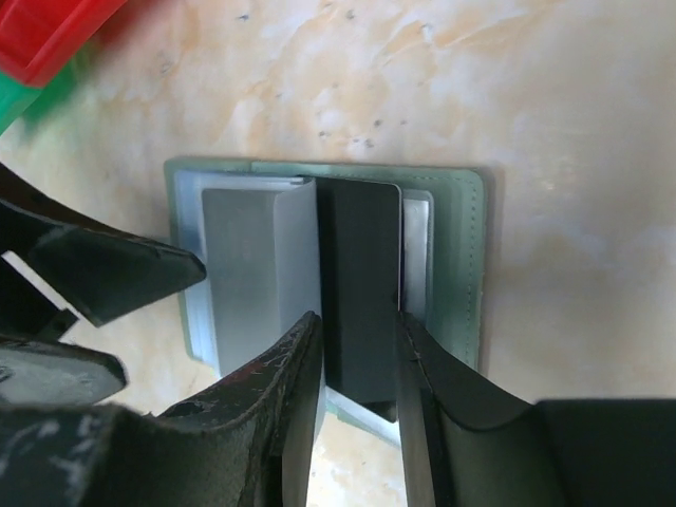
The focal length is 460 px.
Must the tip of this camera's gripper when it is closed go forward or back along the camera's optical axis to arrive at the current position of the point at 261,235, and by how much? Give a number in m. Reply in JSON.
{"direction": "forward", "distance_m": 0.020}

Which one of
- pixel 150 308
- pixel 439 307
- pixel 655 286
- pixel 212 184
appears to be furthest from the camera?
pixel 150 308

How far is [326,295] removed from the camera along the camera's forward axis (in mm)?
178

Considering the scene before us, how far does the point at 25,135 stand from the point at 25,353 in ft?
0.830

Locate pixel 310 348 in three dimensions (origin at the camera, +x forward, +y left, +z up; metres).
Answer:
(0.123, 0.007, -0.025)

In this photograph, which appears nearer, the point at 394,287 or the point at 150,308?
the point at 394,287

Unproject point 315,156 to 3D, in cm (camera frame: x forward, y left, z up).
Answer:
(17.6, 0.8, 3.7)

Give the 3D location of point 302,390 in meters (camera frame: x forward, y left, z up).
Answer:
(0.107, 0.008, -0.032)

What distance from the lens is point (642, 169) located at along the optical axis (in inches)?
4.35

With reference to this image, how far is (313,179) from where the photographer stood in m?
0.170

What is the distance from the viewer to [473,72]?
133mm

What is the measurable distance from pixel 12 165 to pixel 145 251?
9.36 inches

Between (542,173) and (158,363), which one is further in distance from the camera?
(158,363)

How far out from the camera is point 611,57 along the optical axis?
0.362 ft

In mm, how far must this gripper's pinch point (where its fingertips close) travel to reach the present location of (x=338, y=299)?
27

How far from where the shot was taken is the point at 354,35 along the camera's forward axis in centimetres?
15.5

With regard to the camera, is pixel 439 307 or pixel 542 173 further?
pixel 439 307

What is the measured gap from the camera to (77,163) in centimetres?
29.5

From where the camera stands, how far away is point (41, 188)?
335 millimetres

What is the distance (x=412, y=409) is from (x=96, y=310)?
181 millimetres

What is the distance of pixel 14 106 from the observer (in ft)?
0.848

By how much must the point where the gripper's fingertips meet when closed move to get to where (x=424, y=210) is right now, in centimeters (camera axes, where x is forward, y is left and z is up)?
(0.0, -2.1, 3.6)

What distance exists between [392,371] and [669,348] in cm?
8.7

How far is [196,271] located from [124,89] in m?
0.118

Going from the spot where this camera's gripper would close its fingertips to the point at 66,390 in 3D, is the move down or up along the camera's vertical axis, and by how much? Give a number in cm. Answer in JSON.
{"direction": "down", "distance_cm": 2.3}

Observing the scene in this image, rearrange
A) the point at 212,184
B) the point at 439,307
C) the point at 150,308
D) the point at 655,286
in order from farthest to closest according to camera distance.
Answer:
1. the point at 150,308
2. the point at 212,184
3. the point at 439,307
4. the point at 655,286

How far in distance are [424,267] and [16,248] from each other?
181 millimetres
